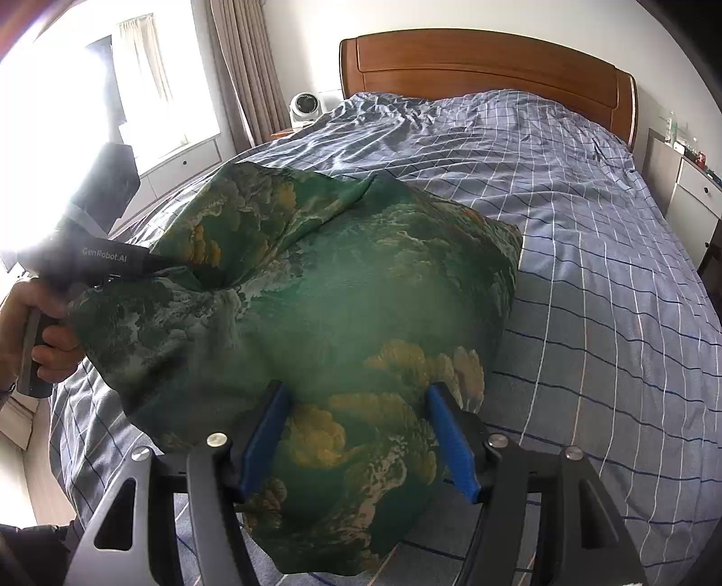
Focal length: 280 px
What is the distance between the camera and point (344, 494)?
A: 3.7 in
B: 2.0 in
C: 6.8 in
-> A
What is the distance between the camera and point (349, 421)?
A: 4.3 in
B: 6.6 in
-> A
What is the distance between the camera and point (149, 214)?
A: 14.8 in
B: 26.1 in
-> B
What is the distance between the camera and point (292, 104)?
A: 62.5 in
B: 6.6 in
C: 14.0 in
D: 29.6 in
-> A
